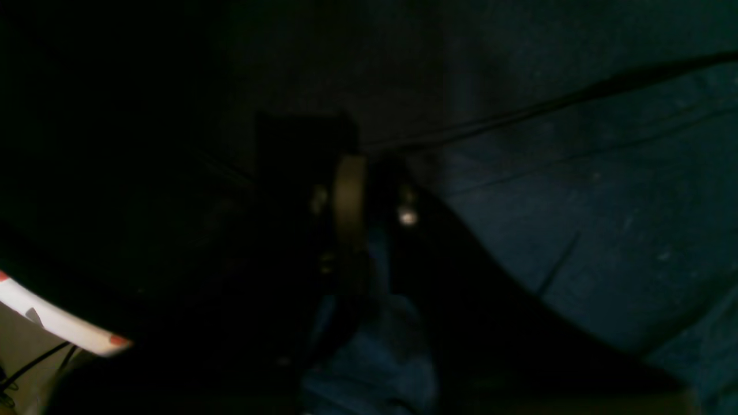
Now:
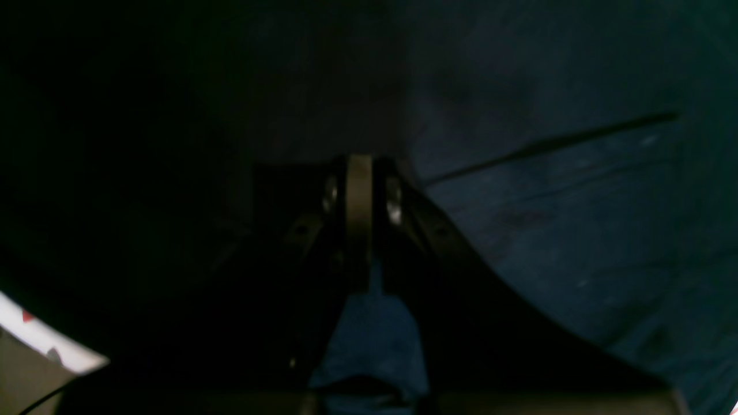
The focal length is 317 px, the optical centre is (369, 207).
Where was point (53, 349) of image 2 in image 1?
[32, 309]
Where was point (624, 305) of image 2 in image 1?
[704, 276]
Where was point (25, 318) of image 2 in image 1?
[2, 278]
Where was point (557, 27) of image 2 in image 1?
out of view
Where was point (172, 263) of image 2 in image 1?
[153, 217]
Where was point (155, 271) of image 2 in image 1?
[135, 226]
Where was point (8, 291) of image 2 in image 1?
out of view
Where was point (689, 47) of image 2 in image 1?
out of view
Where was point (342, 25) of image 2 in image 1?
out of view
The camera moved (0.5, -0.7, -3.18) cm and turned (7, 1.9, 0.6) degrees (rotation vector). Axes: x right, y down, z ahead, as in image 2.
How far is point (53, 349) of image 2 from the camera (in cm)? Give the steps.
In image 1: (32, 309)
Lens distortion: too large to triangulate
Depth ≈ 16.6 cm
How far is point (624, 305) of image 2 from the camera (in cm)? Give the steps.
In image 1: (704, 276)
Lens distortion: small
Without the rotation = (704, 276) rotated by (-7, -1.9, -0.6) degrees = (694, 311)
Disparity in x = 694 − 624 = 70 px
Pixels from centre = 694 − 369 = 325 px
Depth = (focal length × move right − pixels from centre × move ahead) ÷ disparity = (317 × 0.5 − 325 × (-3.18)) ÷ 70 = (158.5 − (-1033.5)) ÷ 70 = 1192 ÷ 70 = 17.0 cm
